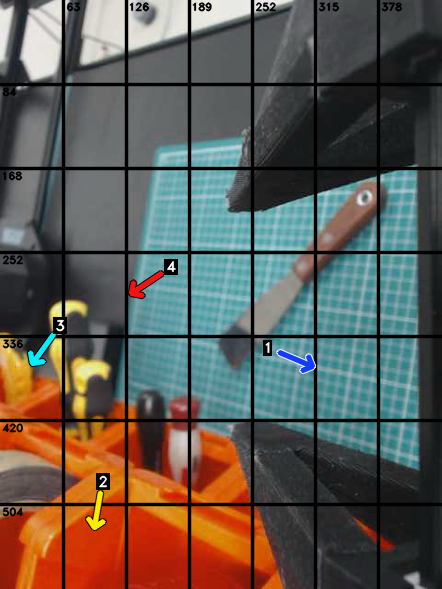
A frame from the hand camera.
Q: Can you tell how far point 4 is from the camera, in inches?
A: 26.6
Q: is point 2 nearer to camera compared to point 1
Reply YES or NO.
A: YES
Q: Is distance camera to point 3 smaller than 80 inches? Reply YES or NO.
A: YES
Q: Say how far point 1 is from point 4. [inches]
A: 10.4
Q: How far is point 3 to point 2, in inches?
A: 21.5
